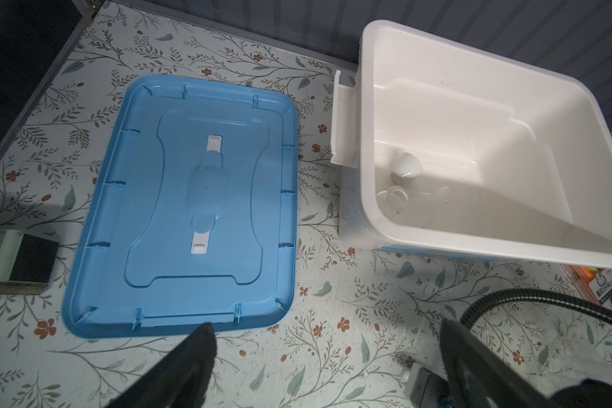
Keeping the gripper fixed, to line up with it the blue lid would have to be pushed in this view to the right.
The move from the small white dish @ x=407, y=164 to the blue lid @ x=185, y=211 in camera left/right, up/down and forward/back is 32 centimetres left, 7 centimetres down and 6 centimetres back.
